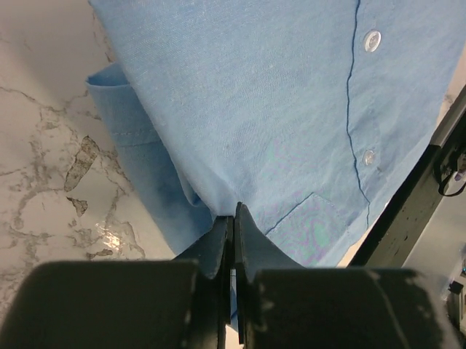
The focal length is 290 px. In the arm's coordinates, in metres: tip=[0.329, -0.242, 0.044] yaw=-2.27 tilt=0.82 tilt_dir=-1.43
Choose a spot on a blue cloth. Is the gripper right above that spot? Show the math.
Blue cloth: pixel (266, 99)
Spot straight below the gripper: (233, 211)
Offset right in the picture: about 0.021 m
Offset up in the picture: about 0.056 m
Picture right, in the arm's axes = (cos(yaw), sin(yaw)) = (cos(-2.27), sin(-2.27)) = (-0.644, -0.765)
Picture up, in the arm's axes = (-sin(yaw), cos(yaw)) = (0.765, -0.644)
Move = offset right * picture right + offset up * picture up = 0.021 * (-0.644, -0.765) + 0.056 * (0.765, -0.644) = (0.029, -0.052) m
Target = tip + move = (0.329, -0.242) + (0.029, -0.052) = (0.358, -0.294) m
Distance to move = sqrt(0.029^2 + (-0.052)^2) = 0.060 m
Lined up (within 0.02 m)? 0.060 >= 0.02, so no
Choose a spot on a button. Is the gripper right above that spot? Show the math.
Button: pixel (373, 39)
Spot straight below the gripper: (233, 211)
Offset right in the picture: about 0.110 m
Offset up in the picture: about 0.091 m
Picture right, in the arm's axes = (cos(yaw), sin(yaw)) = (cos(-2.27), sin(-2.27)) = (-0.644, -0.765)
Picture up, in the arm's axes = (-sin(yaw), cos(yaw)) = (0.765, -0.644)
Move = offset right * picture right + offset up * picture up = 0.110 * (-0.644, -0.765) + 0.091 * (0.765, -0.644) = (-0.001, -0.143) m
Target = tip + move = (0.329, -0.242) + (-0.001, -0.143) = (0.328, -0.385) m
Distance to move = sqrt((-0.001)^2 + (-0.143)^2) = 0.143 m
Lined up (within 0.02 m)? 0.143 >= 0.02, so no
